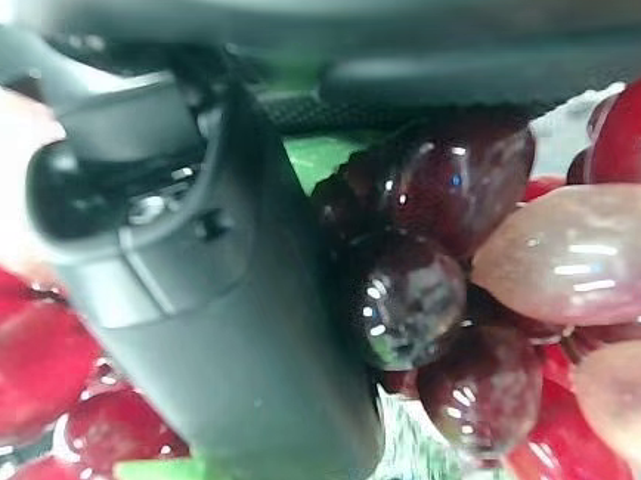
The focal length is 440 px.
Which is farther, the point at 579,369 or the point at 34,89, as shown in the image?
the point at 579,369

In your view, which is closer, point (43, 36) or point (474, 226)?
point (43, 36)

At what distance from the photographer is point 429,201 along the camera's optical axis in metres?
0.069

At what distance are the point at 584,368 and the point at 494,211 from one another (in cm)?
3.9

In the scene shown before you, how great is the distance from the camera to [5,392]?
7.8cm

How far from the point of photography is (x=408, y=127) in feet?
0.232

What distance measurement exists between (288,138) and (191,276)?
0.124ft

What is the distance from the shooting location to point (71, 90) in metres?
0.053

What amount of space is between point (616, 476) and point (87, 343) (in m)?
0.105

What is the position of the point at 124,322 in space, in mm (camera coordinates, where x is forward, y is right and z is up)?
(56, -24, -10)

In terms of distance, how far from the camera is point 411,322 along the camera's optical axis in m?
0.065

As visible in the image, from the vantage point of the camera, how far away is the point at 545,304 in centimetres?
7.3

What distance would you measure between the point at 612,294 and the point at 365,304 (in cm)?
3.9

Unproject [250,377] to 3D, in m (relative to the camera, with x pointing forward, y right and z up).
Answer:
(0.062, -0.010, -0.019)

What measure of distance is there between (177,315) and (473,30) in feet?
0.154

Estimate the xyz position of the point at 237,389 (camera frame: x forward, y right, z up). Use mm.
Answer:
(62, -12, -21)

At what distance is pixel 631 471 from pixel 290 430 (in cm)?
7.0

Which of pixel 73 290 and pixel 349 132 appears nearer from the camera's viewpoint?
pixel 73 290

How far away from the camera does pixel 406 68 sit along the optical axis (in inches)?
2.11

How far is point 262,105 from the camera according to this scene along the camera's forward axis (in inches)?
2.55

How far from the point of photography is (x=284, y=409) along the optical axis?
0.066 m
